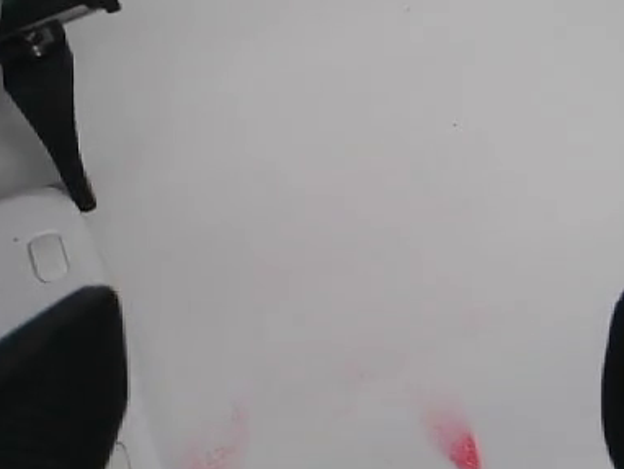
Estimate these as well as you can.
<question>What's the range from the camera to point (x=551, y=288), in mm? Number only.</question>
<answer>357</answer>
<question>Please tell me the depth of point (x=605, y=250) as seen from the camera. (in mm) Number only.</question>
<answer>364</answer>
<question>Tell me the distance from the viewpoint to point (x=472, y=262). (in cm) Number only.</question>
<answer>36.0</answer>
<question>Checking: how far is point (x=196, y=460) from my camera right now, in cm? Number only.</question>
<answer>32.9</answer>
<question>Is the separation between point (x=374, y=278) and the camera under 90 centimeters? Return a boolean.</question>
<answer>true</answer>
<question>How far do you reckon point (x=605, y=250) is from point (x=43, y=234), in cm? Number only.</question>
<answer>24.2</answer>
